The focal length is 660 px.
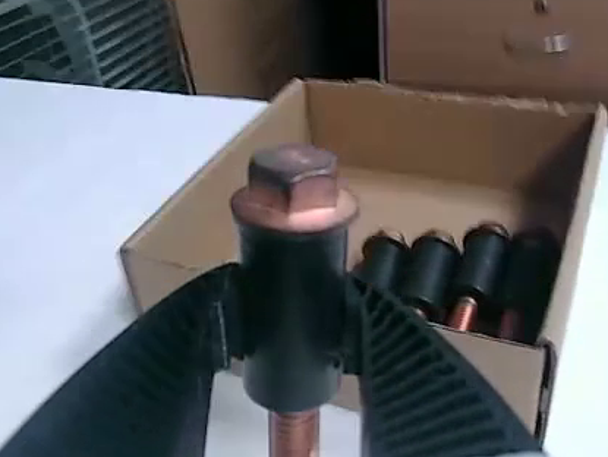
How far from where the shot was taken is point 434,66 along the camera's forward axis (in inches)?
48.47

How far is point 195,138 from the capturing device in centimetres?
39.3

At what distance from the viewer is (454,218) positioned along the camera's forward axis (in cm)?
33.0

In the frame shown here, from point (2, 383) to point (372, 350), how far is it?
194 mm

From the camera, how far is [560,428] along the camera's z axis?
218 mm

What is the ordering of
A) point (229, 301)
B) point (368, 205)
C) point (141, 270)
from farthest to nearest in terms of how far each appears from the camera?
1. point (368, 205)
2. point (141, 270)
3. point (229, 301)

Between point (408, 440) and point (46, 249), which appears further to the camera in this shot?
point (46, 249)

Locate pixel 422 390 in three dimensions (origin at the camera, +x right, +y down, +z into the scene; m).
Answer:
(0.017, 0.024, 0.099)

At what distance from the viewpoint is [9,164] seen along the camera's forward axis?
38.1cm

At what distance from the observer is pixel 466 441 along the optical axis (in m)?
0.088

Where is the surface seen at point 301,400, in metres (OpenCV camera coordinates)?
(-0.001, 0.034, 0.134)

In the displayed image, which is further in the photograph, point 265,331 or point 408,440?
point 265,331

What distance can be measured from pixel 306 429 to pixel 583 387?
13.0 cm

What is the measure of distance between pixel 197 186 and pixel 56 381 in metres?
0.094

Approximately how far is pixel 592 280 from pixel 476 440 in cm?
20.7

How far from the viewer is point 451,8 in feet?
3.791

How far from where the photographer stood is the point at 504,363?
7.45 inches
